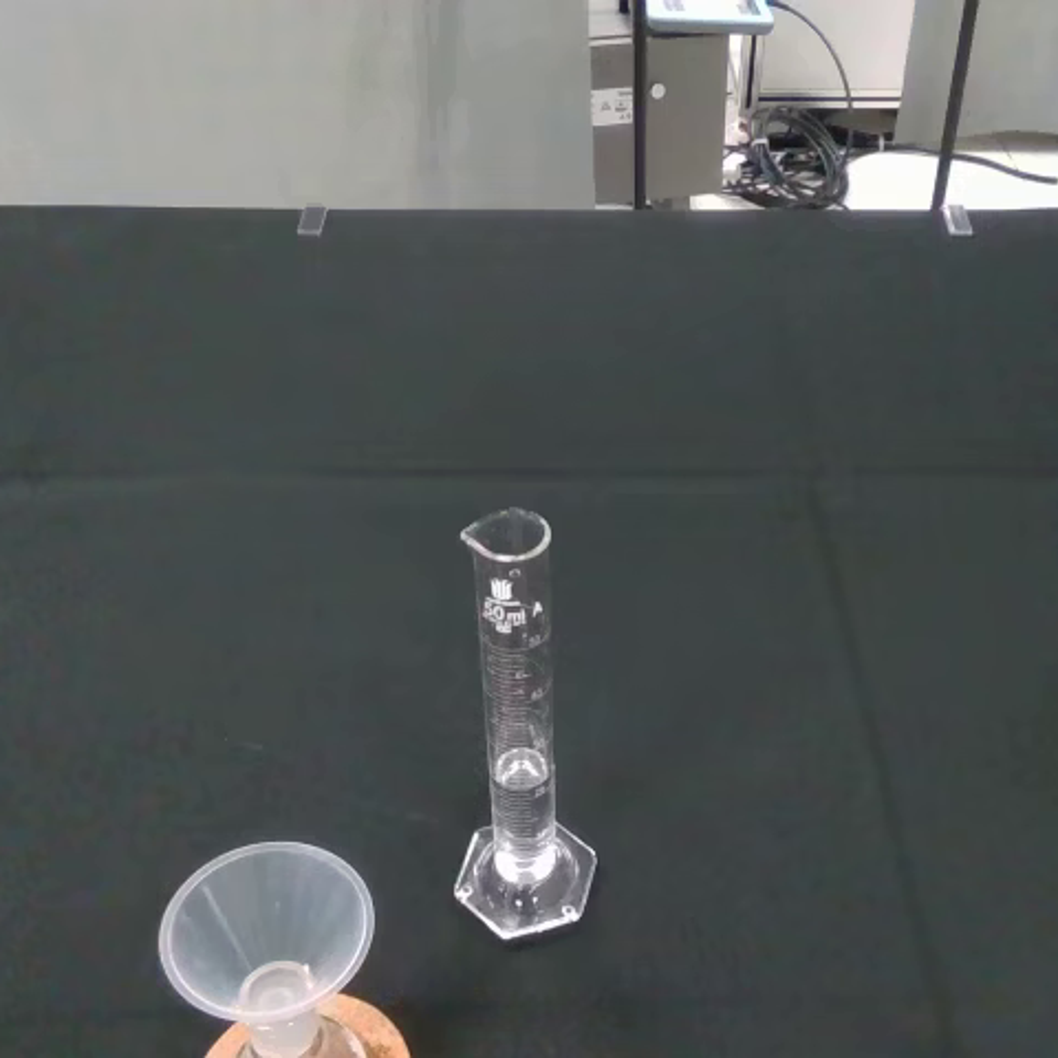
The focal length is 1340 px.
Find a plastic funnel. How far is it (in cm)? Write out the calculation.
Position in the image: (267, 935)
Edges: (178, 893), (347, 982)
Size in the image = sqrt((347 - 178)^2 + (982 - 893)^2) = 191 px
Physical size: about 6.2 cm
Depth = focal length * physical size / size in the image = 1340 * 6.2 / 191 = 43.5 cm
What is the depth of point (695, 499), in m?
0.78
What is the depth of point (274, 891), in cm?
44.0
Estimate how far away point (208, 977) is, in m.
0.42
